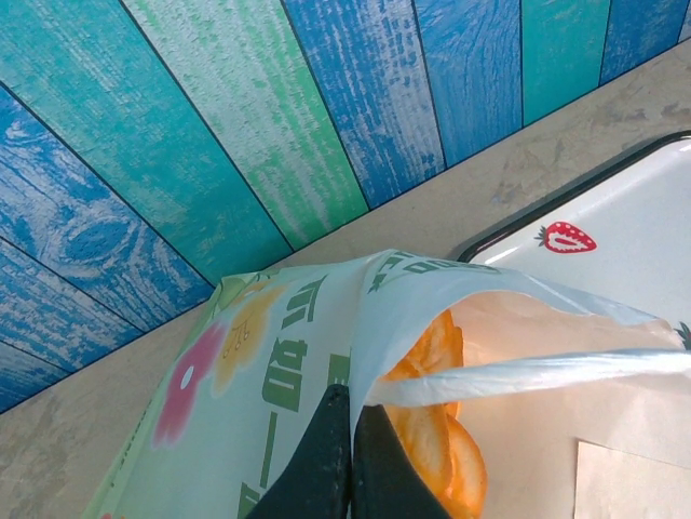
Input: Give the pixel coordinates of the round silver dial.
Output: No round silver dial in view, so I can't say.
Input: Give a pixel on the tray, and its distance along the optical axis in meters.
Output: 632,233, 0.331 m
